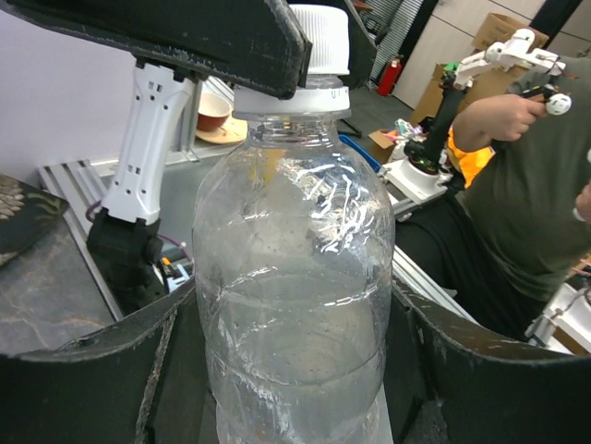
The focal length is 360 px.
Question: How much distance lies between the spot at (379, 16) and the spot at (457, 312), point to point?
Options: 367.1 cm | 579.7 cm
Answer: 367.1 cm

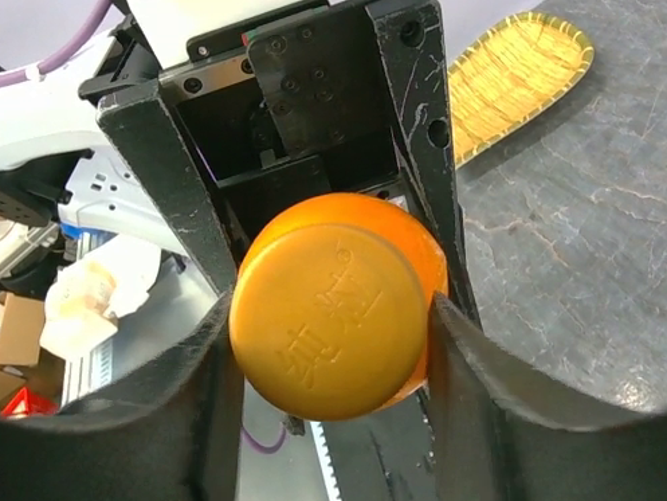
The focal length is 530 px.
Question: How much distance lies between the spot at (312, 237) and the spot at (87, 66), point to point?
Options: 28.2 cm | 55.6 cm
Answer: 28.2 cm

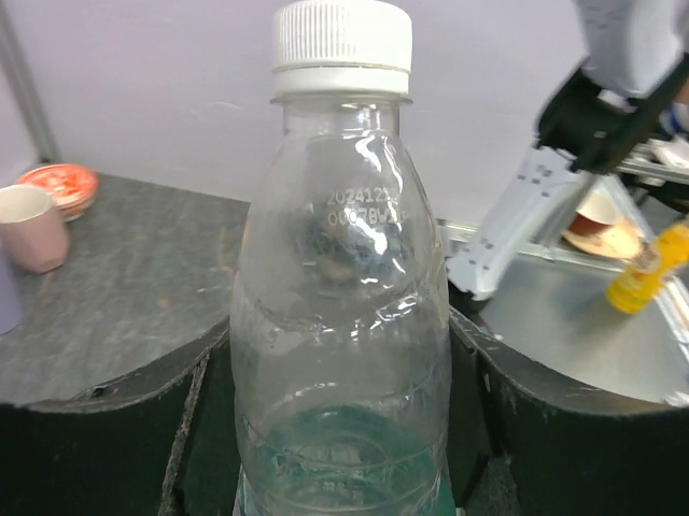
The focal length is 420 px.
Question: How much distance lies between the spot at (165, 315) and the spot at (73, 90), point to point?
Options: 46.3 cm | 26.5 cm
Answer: 46.3 cm

